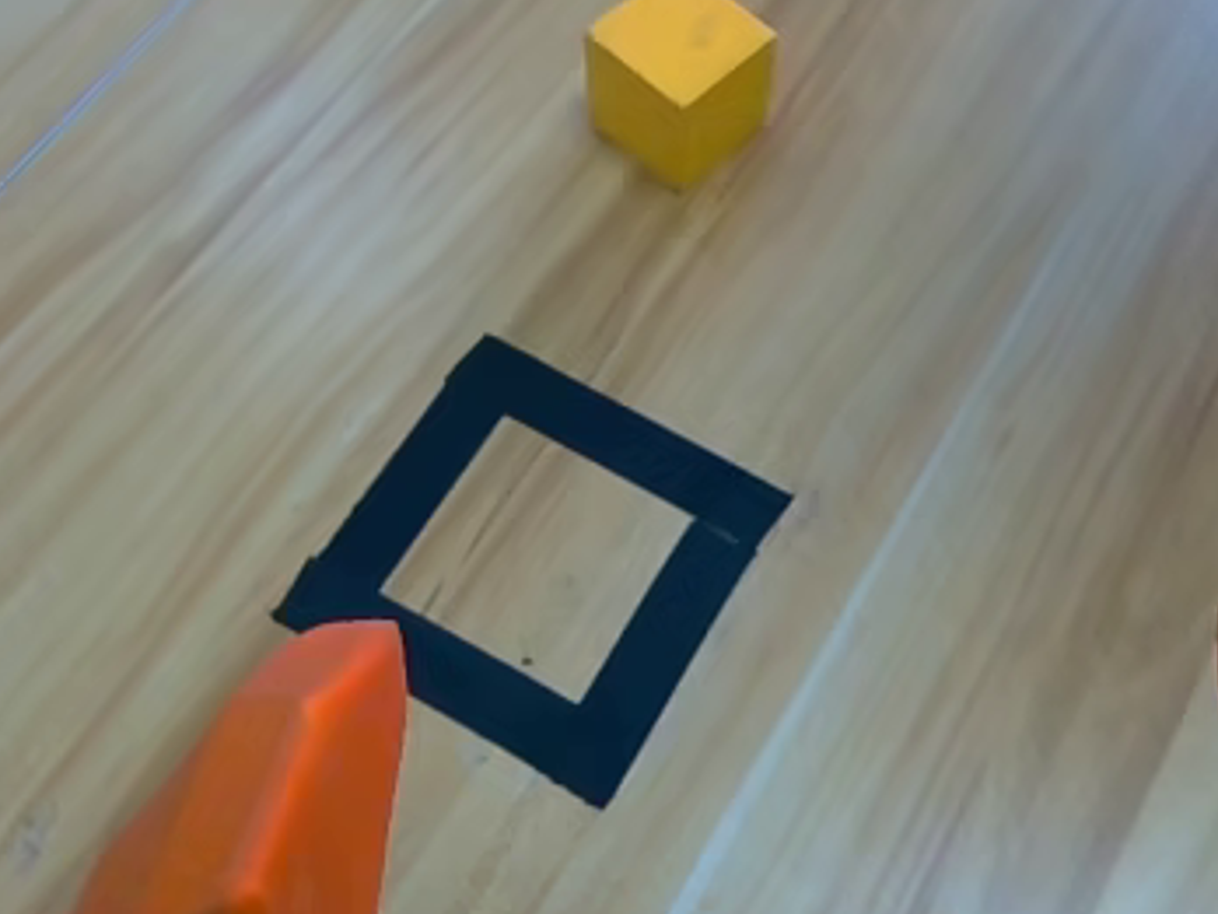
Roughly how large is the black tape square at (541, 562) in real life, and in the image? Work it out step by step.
Real span ≈ 10.1 cm
Edge pixels: (383, 469), (694, 652)
Apparent span = √((694 - 383)² + (652 - 469)²) = 361 px
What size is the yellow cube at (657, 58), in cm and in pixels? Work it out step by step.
Real span ≈ 5.5 cm
Edge pixels: (602, 15), (750, 133)
Apparent span = √((750 - 602)² + (133 - 15)²) = 189 px
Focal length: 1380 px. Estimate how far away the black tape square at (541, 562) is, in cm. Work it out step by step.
Depth = focal length · real span / apparent span = 1380 · 10.1 / 361 = 38.6 cm
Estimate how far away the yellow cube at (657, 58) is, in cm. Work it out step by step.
Depth = focal length · real span / apparent span = 1380 · 5.5 / 189 = 40.2 cm
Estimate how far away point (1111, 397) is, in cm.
40.0
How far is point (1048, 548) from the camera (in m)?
0.380
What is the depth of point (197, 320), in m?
0.398
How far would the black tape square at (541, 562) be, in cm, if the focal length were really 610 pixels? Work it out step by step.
Depth = focal length · real span / apparent span = 610 · 10.1 / 361 = 17.1 cm
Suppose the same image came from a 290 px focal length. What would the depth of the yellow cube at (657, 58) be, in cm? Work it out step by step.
Depth = focal length · real span / apparent span = 290 · 5.5 / 189 = 8.4 cm
